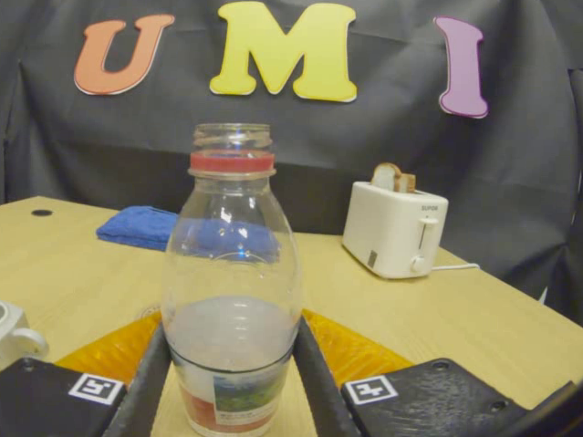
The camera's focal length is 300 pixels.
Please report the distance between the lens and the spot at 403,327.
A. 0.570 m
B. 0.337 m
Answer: B.
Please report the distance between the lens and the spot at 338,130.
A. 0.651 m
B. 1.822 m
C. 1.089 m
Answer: A.
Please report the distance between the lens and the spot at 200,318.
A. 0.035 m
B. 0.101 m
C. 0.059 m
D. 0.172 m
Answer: B.
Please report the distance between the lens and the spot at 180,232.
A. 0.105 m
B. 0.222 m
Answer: A.
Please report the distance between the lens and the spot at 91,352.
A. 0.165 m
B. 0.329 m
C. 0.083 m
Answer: C.
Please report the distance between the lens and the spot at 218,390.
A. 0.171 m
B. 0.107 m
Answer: B.
